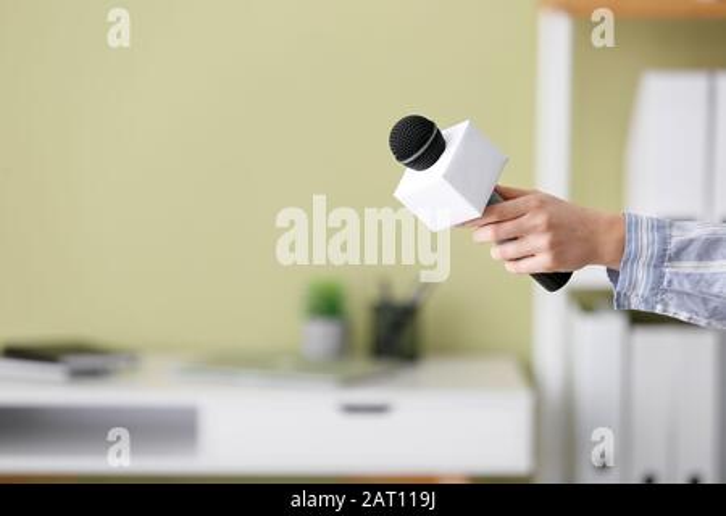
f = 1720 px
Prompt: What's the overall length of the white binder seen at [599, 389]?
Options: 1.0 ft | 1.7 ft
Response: 1.0 ft

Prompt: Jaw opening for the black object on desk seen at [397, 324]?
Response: 0.3 ft

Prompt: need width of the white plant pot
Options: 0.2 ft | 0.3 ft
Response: 0.3 ft

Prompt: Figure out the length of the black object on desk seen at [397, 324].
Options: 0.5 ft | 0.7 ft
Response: 0.5 ft

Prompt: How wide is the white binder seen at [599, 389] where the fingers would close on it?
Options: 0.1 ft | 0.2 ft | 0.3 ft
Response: 0.3 ft

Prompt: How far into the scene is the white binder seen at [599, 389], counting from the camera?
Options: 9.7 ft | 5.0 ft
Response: 9.7 ft

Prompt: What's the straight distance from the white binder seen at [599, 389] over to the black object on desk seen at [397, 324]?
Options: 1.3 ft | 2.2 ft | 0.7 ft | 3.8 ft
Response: 1.3 ft

